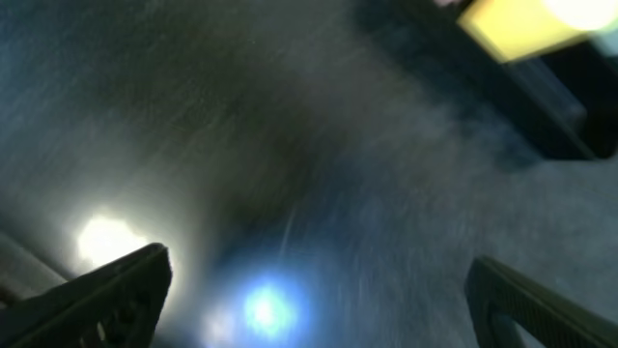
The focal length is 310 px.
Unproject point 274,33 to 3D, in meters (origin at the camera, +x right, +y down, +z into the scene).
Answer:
(-0.022, -0.112, 0.248)

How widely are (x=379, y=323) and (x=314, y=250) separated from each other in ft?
0.240

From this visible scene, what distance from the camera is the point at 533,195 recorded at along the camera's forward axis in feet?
0.950

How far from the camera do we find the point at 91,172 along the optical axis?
19.7 cm

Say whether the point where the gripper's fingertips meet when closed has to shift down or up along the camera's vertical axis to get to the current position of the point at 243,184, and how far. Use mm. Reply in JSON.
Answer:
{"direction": "up", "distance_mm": 29}

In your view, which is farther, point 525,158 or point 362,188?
point 525,158

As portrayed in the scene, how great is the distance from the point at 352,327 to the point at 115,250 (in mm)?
169

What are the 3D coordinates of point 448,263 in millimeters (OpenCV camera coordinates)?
(120, 72, 255)

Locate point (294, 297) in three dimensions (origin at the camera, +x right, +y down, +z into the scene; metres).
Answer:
(-0.005, 0.085, 0.218)

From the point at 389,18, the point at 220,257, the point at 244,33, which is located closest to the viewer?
the point at 220,257

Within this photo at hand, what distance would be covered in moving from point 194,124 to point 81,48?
0.088 m

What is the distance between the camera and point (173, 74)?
0.724ft

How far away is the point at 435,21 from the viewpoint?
9.75 inches

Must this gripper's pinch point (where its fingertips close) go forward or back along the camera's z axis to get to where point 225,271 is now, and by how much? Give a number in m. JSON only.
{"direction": "forward", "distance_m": 0.112}

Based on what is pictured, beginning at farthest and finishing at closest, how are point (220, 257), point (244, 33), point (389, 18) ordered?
point (389, 18) > point (244, 33) > point (220, 257)

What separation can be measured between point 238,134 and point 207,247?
8.1 centimetres

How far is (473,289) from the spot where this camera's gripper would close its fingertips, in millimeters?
49

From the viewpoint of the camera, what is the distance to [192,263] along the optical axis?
204mm

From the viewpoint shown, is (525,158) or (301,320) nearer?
(301,320)

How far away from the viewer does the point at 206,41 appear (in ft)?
0.761

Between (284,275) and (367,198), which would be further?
(367,198)

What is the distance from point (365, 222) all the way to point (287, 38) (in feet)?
0.520

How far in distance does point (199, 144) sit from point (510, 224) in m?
0.273

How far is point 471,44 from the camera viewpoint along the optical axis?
0.801 ft

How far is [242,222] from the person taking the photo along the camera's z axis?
21.7 cm

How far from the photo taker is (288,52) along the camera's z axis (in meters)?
0.248

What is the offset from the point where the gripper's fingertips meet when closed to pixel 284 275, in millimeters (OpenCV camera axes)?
(-13, 35, 122)
